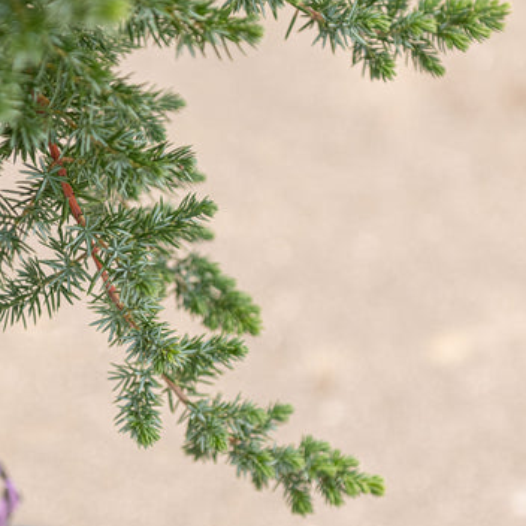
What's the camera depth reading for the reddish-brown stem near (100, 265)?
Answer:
Around 20.6 inches.
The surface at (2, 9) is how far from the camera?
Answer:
It's roughly 17.9 inches from the lens.
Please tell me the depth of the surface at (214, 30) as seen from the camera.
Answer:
19.3 inches or so.
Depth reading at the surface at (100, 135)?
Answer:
Roughly 20.2 inches.
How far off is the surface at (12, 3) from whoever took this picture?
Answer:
Looks like 17.9 inches.
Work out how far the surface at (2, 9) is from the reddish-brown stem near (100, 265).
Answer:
Best guess: 4.4 inches.
